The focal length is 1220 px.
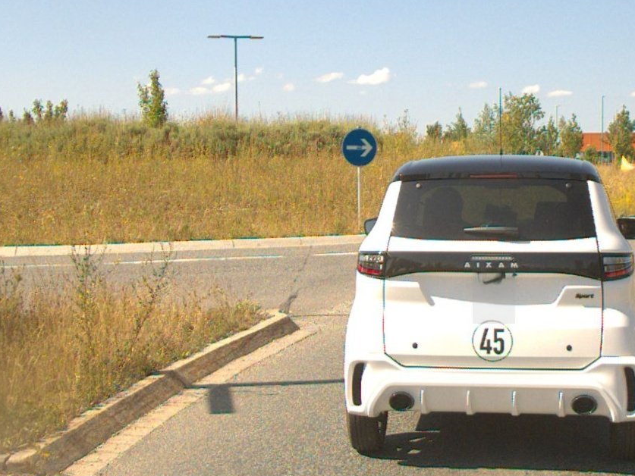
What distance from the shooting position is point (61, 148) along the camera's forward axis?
83.3 ft

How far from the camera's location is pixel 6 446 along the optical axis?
6.09m

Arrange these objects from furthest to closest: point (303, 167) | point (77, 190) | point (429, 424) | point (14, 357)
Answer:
point (303, 167), point (77, 190), point (14, 357), point (429, 424)

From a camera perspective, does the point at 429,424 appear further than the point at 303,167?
No

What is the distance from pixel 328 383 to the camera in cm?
807

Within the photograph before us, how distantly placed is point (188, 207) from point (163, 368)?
12903mm

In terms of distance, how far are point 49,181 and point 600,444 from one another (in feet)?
58.5

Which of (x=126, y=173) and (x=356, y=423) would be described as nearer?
(x=356, y=423)

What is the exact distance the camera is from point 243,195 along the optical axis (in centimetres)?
2160

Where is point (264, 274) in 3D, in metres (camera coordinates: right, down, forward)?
(-0.61, 0.40, 14.25)

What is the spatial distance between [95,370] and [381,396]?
208 cm

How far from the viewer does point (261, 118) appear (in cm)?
2625

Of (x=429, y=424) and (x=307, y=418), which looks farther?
(x=307, y=418)

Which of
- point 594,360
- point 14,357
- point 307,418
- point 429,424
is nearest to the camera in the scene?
point 594,360

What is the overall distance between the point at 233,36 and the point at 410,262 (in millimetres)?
50743

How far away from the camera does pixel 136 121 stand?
1006 inches

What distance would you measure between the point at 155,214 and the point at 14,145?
7.72 meters

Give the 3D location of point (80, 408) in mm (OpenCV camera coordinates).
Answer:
(-1292, 885, 6833)

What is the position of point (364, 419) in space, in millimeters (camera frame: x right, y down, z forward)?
(233, 845, 6060)

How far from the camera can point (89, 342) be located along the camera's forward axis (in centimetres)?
804

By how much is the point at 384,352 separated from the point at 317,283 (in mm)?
7273

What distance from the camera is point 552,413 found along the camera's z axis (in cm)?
595

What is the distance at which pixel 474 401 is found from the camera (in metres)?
5.95
